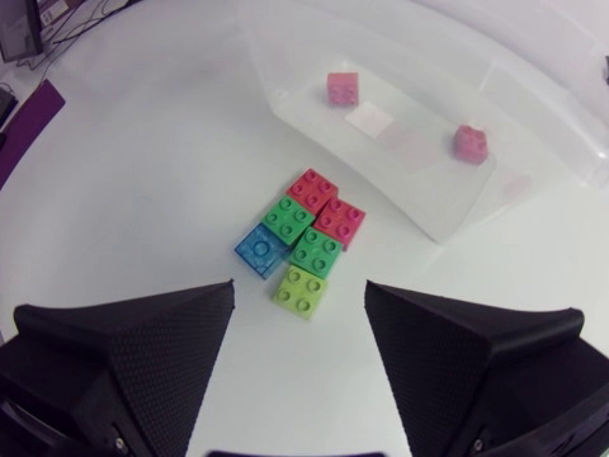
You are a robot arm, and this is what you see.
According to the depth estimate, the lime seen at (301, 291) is 20.9 cm from the camera.
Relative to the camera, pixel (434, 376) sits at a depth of 6.3 cm.
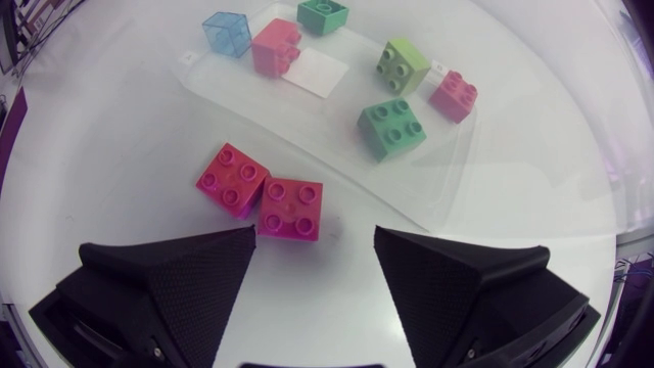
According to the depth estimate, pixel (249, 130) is 15.1 cm from the camera.
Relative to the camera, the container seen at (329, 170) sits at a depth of 14.8 cm.
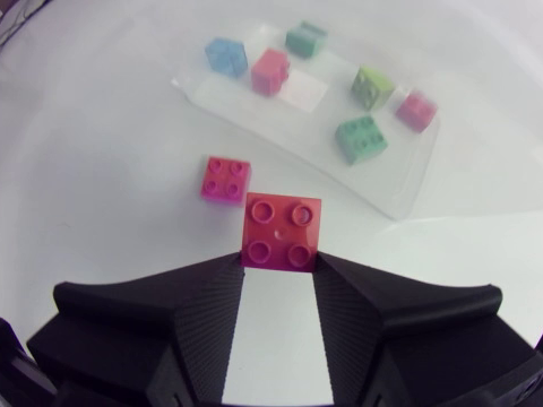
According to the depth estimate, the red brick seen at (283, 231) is 10.4 cm from the camera.
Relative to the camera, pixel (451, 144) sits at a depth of 21.2 cm.
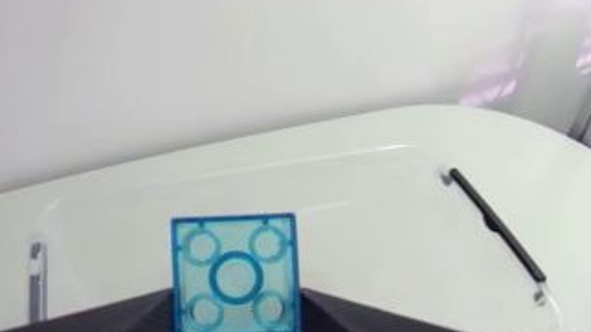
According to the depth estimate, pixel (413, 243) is 47.6 cm from the camera.
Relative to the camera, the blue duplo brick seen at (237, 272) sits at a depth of 9.9 cm.
